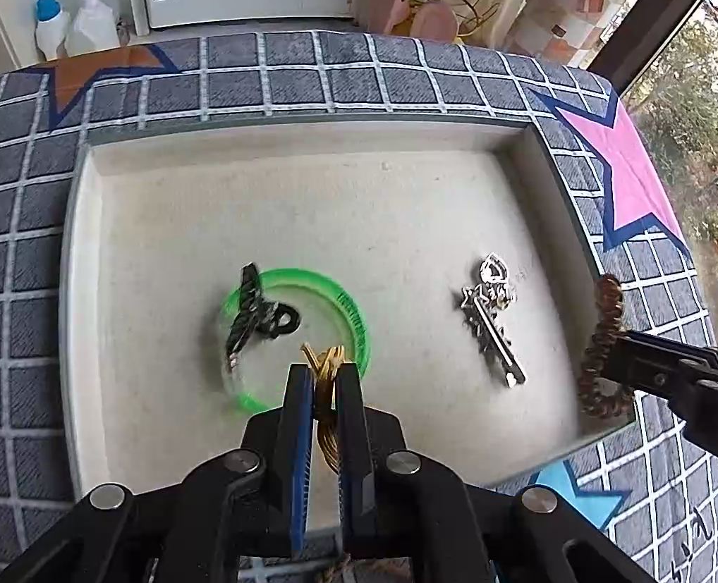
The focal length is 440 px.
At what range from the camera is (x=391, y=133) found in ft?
0.86

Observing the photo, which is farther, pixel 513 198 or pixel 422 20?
pixel 422 20

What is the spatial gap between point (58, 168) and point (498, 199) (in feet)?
0.98

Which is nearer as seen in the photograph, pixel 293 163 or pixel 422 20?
pixel 293 163

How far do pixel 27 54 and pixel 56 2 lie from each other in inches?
5.99

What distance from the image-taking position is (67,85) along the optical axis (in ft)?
0.80

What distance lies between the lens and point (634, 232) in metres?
0.32

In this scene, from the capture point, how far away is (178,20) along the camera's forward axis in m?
0.94

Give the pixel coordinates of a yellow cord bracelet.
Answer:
[321, 361]

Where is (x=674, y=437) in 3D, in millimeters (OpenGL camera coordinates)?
(245, -116, -258)

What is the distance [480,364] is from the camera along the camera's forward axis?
24.1 centimetres

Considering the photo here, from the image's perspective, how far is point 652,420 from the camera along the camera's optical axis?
0.844 feet

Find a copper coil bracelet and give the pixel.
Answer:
(599,347)

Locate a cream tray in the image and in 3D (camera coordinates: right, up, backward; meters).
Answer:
(151,221), at (-0.119, 0.040, -0.229)

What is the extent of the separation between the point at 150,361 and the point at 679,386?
0.24 metres

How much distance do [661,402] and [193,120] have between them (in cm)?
39.5

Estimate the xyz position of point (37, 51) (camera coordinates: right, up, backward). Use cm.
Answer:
(-75.6, 56.3, -70.4)

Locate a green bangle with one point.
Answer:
(353,315)

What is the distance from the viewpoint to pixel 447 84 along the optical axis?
1.031 ft

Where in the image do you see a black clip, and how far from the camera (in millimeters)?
[251, 311], 197 millimeters

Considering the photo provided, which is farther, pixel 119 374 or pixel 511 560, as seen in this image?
pixel 119 374

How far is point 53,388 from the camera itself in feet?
0.61
